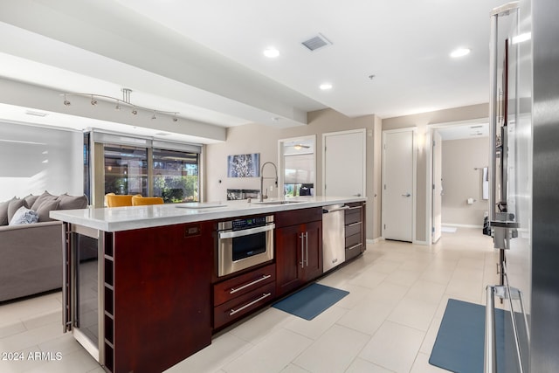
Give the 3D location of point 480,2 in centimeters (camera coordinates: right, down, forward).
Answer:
(155, -142, 207)

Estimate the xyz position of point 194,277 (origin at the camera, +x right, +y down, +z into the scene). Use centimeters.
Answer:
(-56, 60, 179)

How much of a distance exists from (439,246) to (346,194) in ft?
6.22

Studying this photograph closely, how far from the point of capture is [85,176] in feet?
19.1

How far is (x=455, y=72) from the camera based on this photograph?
3.30m

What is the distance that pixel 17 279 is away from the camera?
2.58 meters

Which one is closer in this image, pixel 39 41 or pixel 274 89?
pixel 39 41

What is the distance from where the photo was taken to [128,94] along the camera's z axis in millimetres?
4500

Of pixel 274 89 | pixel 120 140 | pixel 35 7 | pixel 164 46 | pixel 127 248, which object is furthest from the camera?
pixel 120 140

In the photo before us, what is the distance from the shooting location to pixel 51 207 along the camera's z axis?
3.02 m

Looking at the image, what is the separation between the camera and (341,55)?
2.91 metres

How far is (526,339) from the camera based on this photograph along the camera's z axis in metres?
0.39

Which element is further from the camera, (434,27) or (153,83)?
(153,83)

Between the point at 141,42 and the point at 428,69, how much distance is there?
330 centimetres

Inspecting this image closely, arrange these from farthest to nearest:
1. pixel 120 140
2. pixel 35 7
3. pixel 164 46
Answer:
pixel 120 140 → pixel 164 46 → pixel 35 7

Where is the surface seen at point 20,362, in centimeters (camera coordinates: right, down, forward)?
(-167, 113, 174)

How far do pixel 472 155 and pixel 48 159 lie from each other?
973cm

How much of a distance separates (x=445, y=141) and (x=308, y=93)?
5137 mm

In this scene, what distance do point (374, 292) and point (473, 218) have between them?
5637 mm

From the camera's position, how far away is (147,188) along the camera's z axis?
22.4ft

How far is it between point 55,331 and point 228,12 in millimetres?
2860

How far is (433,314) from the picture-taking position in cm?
234
